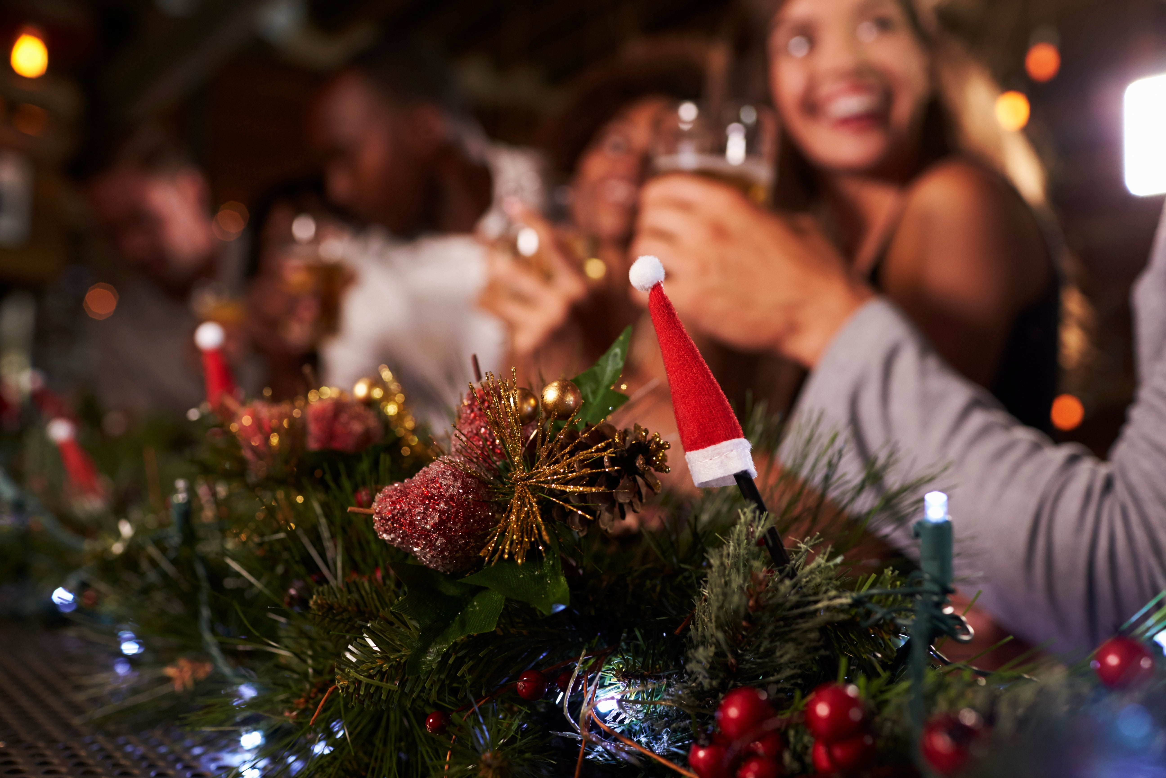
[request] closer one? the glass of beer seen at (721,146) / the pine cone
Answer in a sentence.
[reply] I'd say the pine cone.
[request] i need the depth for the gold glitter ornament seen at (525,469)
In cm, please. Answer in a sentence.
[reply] The depth is 32.0 centimeters.
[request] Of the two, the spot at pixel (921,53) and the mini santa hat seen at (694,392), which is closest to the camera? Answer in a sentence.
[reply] The mini santa hat seen at (694,392) is closest.
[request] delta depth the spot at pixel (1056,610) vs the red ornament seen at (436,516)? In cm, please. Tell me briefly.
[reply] by 16.3 centimeters
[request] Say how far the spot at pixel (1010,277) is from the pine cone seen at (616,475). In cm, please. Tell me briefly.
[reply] About 37.2 centimeters apart.
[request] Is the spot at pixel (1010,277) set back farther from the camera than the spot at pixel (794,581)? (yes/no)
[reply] Yes
